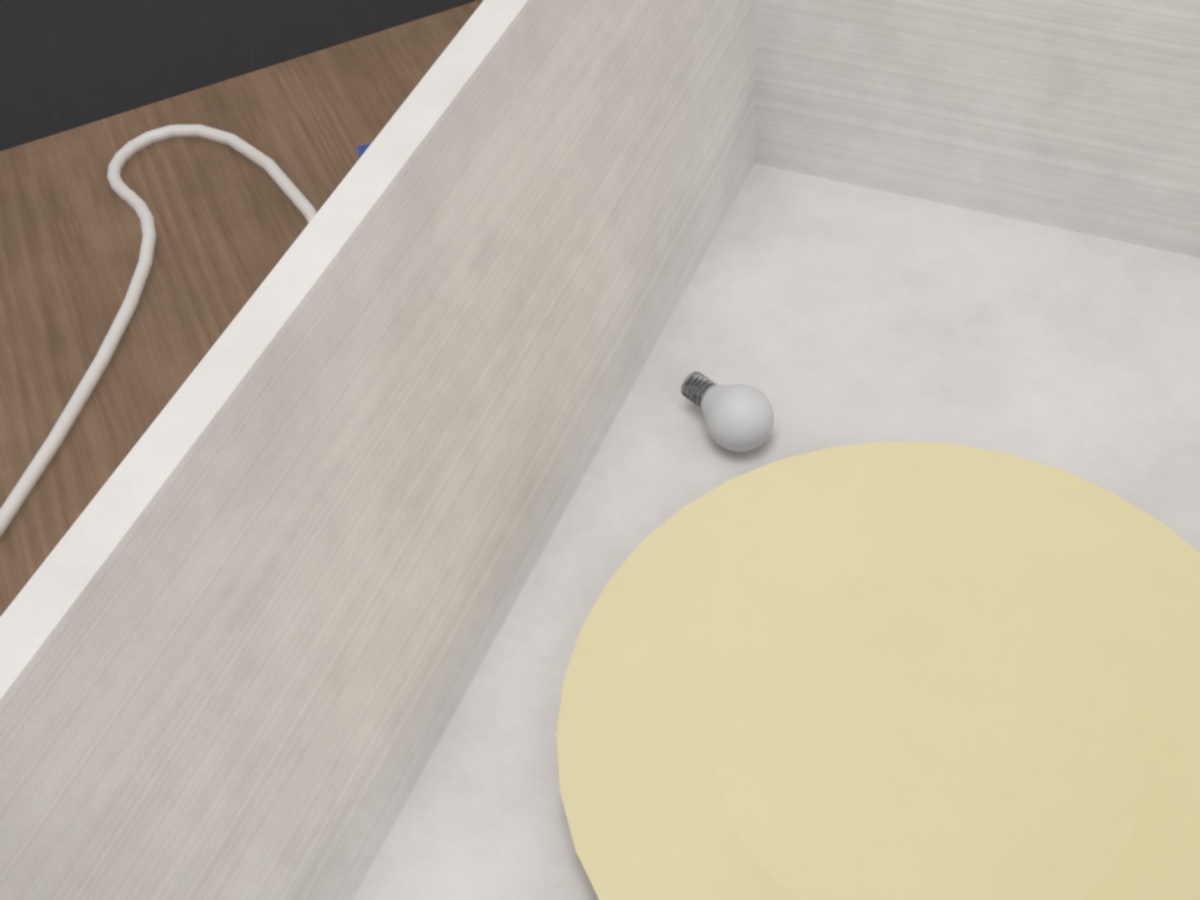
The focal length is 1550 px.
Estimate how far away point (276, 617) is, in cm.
40.9
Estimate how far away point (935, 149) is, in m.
0.683
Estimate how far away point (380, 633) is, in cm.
47.3
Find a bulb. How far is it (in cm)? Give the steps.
Pixel: (731, 411)
Edge pixels: (717, 442), (733, 384)
Size in pixels = √((733 - 717)² + (442 - 384)²) = 60 px
True size ≈ 2.3 cm
Distance from the camera = focal length × true size / size in pixels = 1550 × 2.3 / 60 = 59.4 cm
